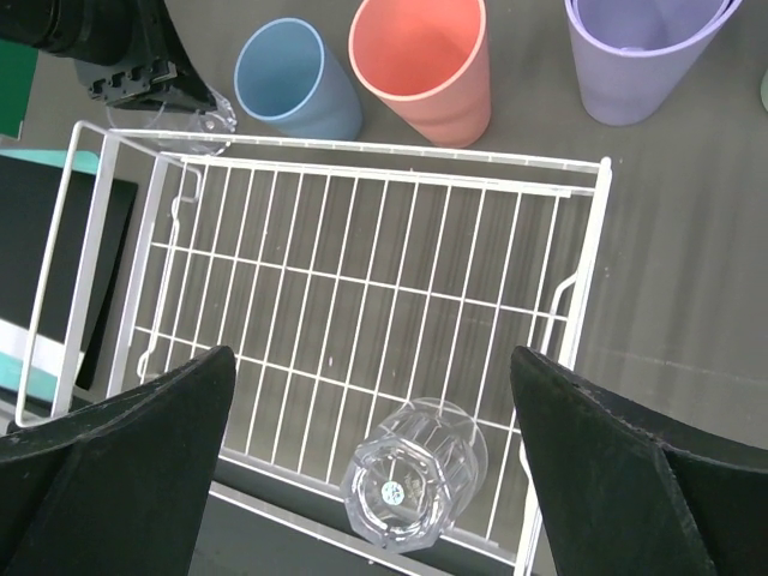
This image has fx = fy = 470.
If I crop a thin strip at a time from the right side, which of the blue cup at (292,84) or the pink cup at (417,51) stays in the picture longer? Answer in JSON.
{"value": "the blue cup"}

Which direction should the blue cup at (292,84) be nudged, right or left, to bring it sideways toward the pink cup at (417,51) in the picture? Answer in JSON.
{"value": "right"}

